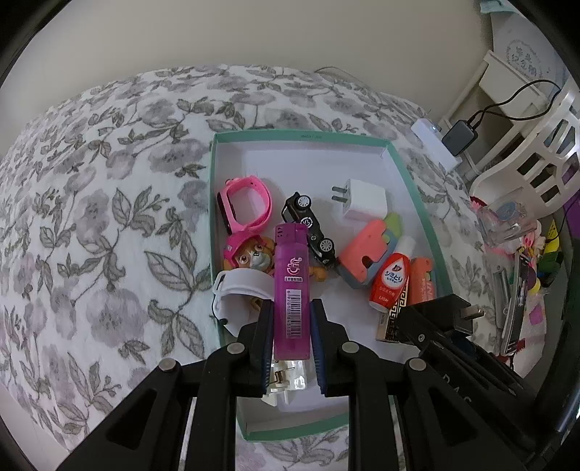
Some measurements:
Were both items moved onto the same ray from the camera without changing their distances, which would be the occluded one, the translucent purple lighter at 290,257 or the small black toy car at 297,210? the small black toy car
After exchanging the positions of the small black toy car at 297,210 and the translucent purple lighter at 290,257, would the camera see the translucent purple lighter at 290,257 as the more distant of the two? yes
